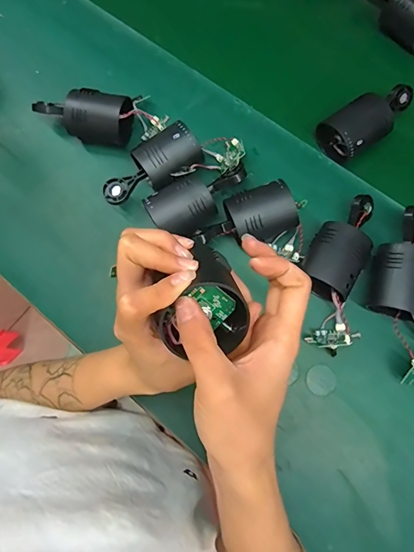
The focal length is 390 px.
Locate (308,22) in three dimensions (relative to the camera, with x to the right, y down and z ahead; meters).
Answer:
(0.163, -0.407, 0.601)

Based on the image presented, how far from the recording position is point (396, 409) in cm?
40.9

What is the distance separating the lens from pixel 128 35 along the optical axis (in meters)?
0.500

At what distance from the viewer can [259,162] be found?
459mm

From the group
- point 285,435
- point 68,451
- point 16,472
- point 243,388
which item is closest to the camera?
point 243,388

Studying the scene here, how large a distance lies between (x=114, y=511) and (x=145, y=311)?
0.447ft

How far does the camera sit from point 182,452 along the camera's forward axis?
41.7cm

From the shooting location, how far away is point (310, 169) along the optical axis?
0.458 metres

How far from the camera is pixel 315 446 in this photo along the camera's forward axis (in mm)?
403

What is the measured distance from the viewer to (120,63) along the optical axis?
49.2 centimetres

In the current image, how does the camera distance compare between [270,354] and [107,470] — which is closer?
[270,354]

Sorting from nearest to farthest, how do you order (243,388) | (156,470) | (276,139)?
(243,388), (156,470), (276,139)

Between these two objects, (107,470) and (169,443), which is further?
(169,443)

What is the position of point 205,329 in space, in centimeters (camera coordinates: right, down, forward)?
(-0.1, 2.9, 22.7)

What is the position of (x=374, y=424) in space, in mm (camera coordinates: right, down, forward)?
(166, 146, 407)

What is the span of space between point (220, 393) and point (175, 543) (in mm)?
113

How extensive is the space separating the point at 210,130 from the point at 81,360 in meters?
0.302

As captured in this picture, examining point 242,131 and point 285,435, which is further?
point 242,131

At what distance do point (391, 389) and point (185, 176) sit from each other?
0.992 feet

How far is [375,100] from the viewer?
0.438 m

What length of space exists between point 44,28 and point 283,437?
59.0 cm

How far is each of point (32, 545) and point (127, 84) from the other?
1.547ft

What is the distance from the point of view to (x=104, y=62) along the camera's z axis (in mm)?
492
